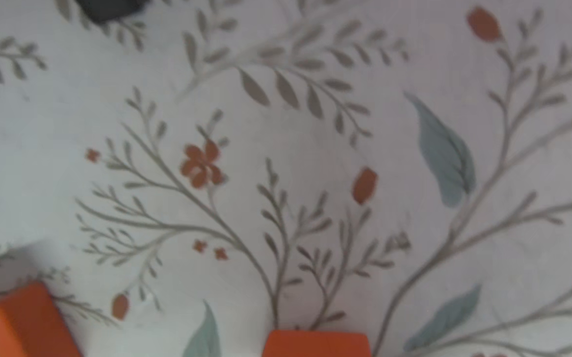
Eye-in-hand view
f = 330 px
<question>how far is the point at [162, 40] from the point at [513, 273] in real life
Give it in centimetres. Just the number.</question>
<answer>11.9</answer>
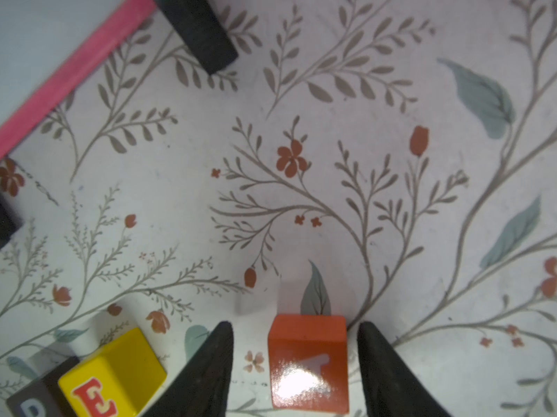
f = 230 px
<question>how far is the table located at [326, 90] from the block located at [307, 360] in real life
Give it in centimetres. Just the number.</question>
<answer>9.4</answer>
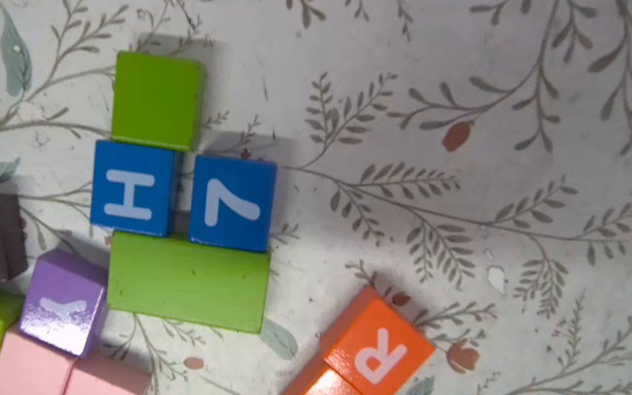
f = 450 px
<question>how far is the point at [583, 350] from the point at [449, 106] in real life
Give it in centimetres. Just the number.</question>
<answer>10.2</answer>
